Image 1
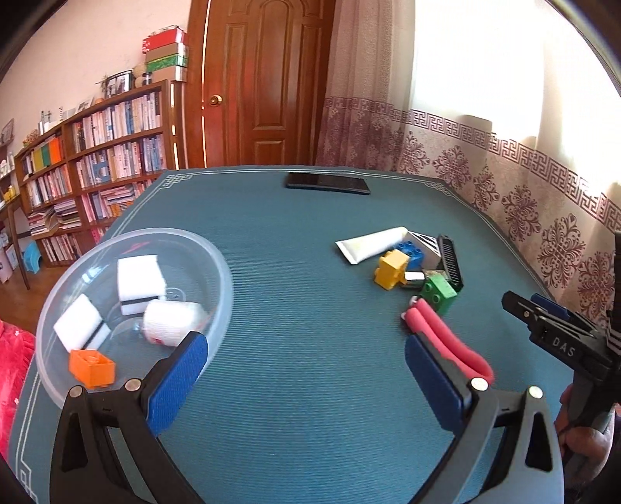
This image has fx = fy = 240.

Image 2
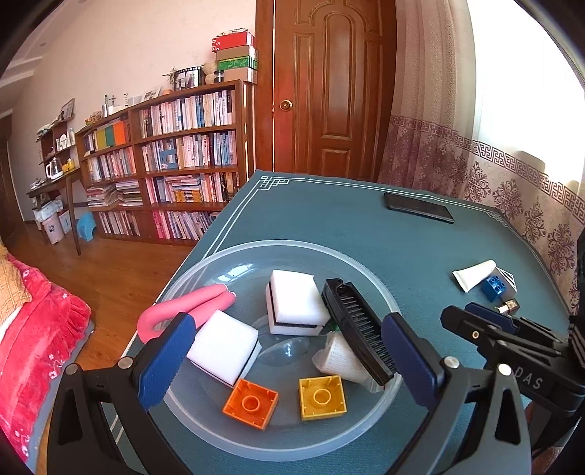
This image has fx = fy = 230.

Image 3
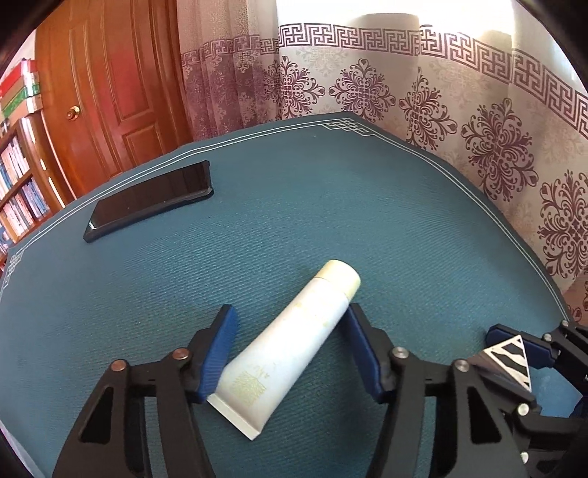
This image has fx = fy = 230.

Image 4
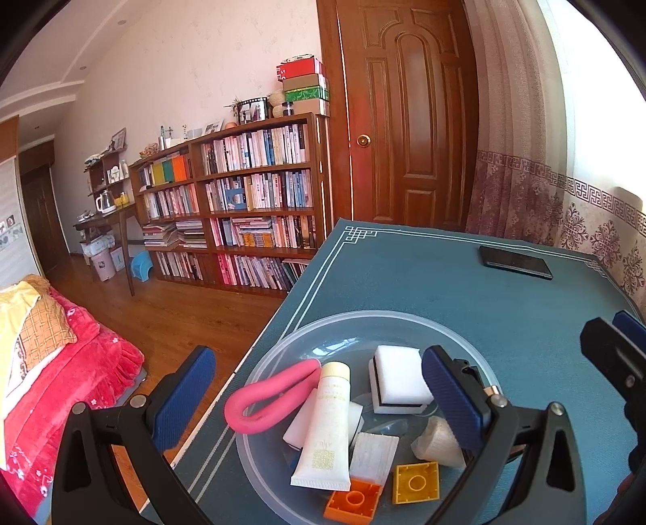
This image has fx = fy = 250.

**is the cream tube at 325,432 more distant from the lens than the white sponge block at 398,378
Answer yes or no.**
no

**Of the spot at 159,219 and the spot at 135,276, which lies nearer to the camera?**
the spot at 159,219

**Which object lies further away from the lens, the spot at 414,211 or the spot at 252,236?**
the spot at 252,236

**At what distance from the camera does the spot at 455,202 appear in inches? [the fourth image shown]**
approximately 46.6 in

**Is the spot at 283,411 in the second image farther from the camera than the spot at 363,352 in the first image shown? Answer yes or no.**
no

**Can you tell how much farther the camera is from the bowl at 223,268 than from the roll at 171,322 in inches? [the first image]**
approximately 2.1 in

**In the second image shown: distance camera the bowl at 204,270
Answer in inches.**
approximately 9.1 in

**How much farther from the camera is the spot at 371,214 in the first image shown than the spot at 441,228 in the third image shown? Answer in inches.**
8.3 in

